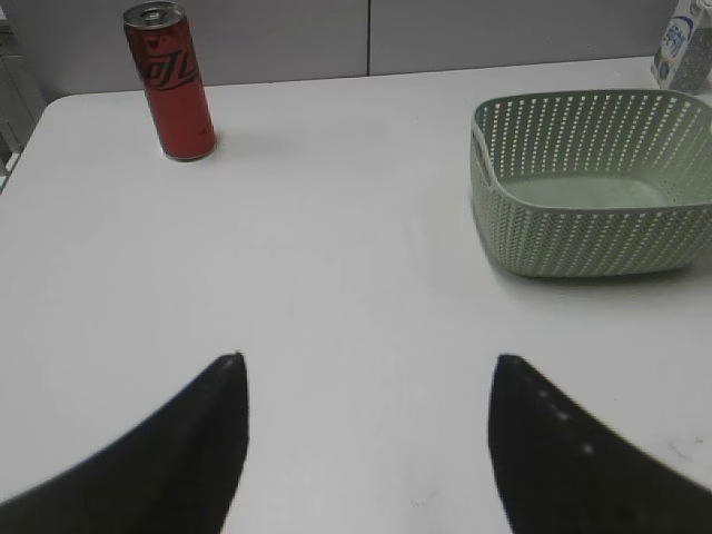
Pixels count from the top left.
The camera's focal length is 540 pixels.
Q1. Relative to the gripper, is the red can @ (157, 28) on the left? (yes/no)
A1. yes

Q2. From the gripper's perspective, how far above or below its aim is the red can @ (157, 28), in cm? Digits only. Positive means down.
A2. -8.6

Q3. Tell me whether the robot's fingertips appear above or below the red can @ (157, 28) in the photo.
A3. below

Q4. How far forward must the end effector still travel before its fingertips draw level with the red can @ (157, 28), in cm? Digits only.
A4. 39.9

